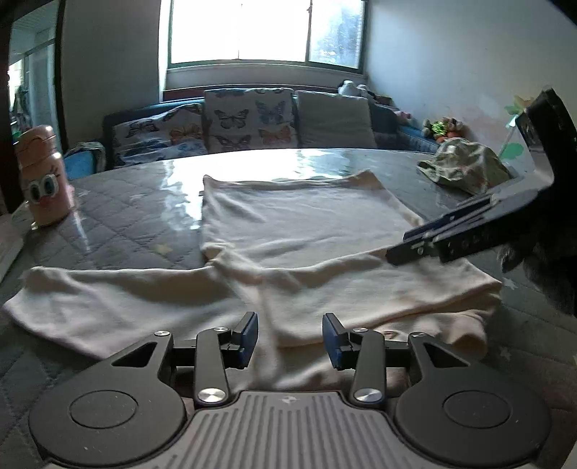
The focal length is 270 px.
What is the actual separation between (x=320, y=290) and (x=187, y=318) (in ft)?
0.354

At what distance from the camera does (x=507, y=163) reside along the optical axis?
1206 mm

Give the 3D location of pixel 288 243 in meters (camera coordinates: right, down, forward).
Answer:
(-0.003, -0.011, 0.277)

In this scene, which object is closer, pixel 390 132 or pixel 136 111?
pixel 136 111

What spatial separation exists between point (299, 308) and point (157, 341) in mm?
120

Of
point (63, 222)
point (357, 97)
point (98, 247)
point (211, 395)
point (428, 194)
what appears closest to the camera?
point (211, 395)

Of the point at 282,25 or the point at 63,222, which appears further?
the point at 282,25

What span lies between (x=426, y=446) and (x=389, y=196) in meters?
0.390

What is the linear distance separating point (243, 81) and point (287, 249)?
243.9 centimetres

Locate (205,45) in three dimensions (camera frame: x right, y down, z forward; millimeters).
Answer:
(-807, -1946, 1850)

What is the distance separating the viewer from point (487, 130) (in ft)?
4.397

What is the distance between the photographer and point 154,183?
1.303ft

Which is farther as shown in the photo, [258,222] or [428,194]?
[428,194]

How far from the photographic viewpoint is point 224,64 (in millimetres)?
1935

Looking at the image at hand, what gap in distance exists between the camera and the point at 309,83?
7.477 ft

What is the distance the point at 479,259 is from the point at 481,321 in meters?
0.143

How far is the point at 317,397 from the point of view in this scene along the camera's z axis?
0.191ft

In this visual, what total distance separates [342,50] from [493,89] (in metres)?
1.754

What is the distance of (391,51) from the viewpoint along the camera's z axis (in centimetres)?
193.4

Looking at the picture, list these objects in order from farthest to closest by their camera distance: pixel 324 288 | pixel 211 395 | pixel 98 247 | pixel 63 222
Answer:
pixel 63 222 → pixel 98 247 → pixel 324 288 → pixel 211 395

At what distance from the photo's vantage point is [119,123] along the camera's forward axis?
4.376 feet

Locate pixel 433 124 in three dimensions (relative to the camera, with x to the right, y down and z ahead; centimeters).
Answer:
(111.9, -102.3, 171.8)

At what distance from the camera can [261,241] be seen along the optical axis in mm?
277
